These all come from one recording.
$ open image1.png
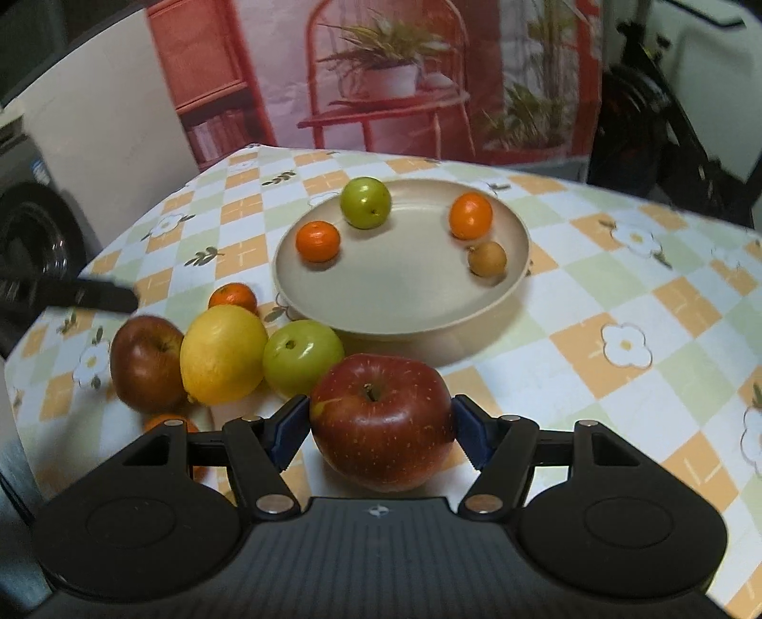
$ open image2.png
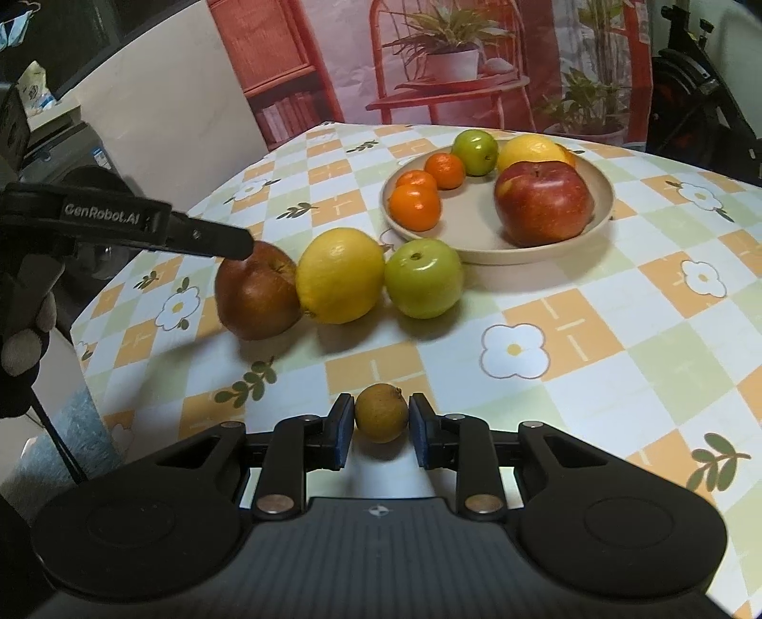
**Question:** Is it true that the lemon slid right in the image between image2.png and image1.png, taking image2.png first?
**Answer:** No

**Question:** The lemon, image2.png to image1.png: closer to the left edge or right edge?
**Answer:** Left edge

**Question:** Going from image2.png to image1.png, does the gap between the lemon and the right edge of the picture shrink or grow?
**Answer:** Grow

